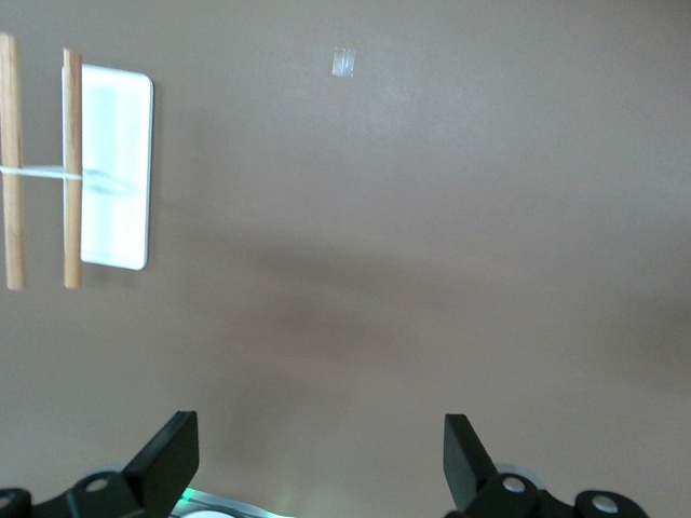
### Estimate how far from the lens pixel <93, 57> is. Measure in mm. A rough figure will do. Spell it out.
four hundred ninety-five millimetres

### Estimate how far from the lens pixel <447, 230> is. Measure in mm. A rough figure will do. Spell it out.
five hundred twenty-eight millimetres

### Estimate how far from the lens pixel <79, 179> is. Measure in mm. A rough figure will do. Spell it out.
four hundred twenty-six millimetres

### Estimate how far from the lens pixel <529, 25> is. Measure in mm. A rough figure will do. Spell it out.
four hundred seventy millimetres

